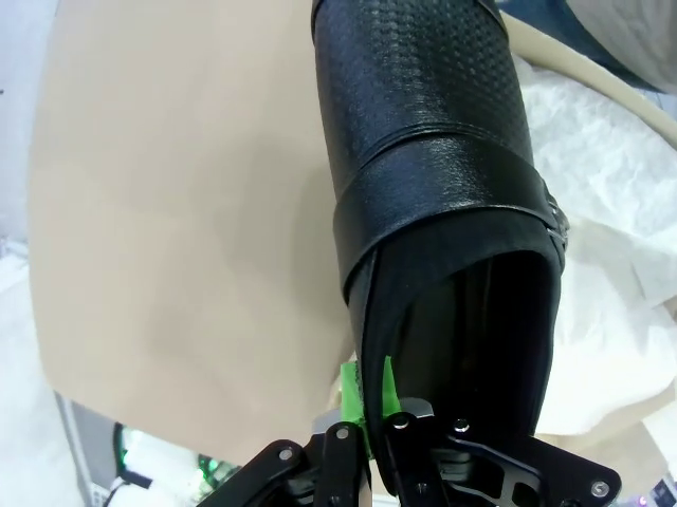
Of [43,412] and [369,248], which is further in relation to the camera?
[43,412]

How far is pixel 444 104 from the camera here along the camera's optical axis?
0.10 metres

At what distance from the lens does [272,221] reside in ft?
1.21

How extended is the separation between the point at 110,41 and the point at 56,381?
0.50 m

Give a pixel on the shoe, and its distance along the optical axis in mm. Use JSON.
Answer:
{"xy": [434, 160], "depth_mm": 93}

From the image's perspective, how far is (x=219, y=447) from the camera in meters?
0.48

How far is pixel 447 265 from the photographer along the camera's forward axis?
3.41 inches

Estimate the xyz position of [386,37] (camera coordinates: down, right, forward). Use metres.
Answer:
(-0.069, 0.014, 0.105)

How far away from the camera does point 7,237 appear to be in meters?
1.36

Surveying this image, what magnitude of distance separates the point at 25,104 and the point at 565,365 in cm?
194.4

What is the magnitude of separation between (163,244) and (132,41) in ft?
0.73

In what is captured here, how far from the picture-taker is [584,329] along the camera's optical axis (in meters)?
0.27

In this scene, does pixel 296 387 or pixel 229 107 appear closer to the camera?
pixel 229 107

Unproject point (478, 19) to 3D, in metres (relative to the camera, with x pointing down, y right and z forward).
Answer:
(-0.084, 0.048, 0.109)

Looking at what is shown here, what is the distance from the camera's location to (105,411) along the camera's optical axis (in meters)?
0.48

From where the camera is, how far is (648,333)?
273 millimetres

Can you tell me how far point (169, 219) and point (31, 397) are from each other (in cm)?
168.6

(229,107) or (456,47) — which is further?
(229,107)
